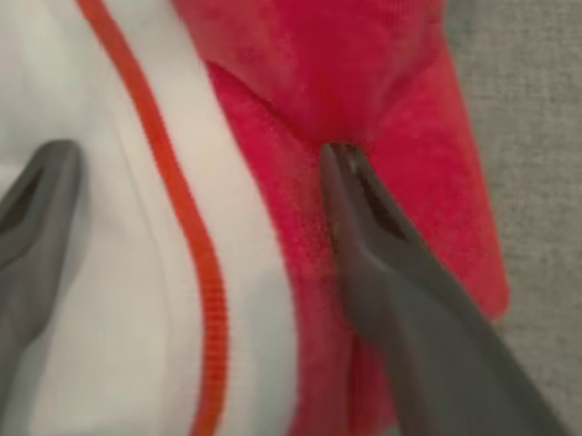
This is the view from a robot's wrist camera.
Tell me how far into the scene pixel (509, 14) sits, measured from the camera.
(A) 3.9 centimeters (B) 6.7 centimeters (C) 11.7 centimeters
C
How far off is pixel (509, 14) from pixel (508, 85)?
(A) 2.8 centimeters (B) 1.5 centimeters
B
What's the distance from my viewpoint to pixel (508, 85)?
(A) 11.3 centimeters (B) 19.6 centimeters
A
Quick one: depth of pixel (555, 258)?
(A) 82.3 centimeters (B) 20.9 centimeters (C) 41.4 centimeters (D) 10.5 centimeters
D
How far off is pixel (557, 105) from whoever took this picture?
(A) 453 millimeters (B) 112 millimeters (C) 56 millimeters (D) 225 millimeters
B
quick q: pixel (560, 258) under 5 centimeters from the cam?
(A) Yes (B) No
B
